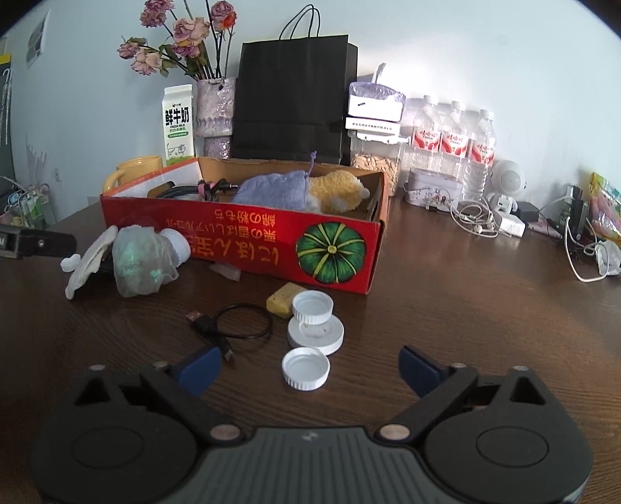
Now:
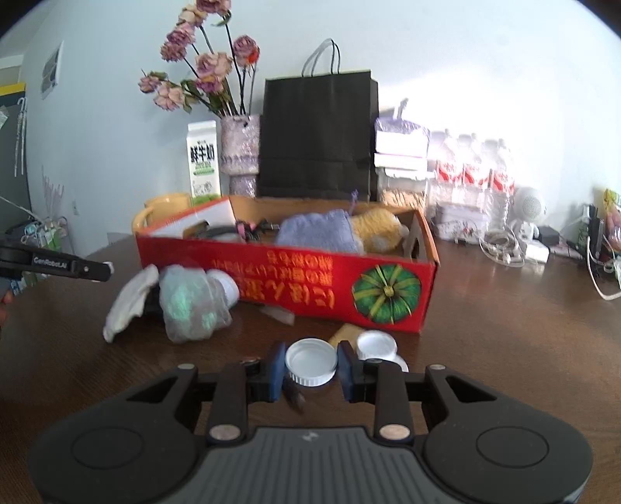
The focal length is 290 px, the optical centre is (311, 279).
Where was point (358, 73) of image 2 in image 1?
[335, 37]
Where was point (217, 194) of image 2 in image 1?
[191, 156]
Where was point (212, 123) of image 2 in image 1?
[189, 86]
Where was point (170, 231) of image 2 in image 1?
[135, 192]
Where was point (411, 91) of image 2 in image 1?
[395, 58]
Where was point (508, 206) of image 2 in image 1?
[486, 178]
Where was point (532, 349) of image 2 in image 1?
[490, 323]
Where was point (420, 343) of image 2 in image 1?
[366, 306]
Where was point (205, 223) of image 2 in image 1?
[170, 184]
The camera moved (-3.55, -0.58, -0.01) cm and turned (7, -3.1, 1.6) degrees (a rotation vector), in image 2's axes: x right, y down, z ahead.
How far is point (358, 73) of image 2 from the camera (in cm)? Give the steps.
Match in image 1: (335, 37)
Lens distortion: too large to triangulate
Depth by eye ≈ 46.0 cm
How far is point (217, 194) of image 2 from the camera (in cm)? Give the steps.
Match in image 1: (191, 156)
Lens distortion: too large to triangulate
Depth by eye ≈ 65.7 cm
